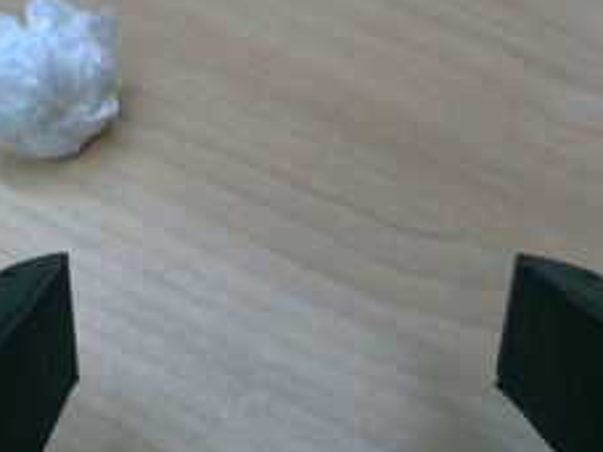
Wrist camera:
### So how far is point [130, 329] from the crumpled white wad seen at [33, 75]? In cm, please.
5.9

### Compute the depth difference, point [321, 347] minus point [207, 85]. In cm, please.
-3.4

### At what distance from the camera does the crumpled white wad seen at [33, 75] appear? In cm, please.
12.0

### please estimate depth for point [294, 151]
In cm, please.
14.8

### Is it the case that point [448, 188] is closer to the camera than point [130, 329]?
No.

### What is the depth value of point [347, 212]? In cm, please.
14.0

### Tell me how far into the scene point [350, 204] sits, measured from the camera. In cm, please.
14.1

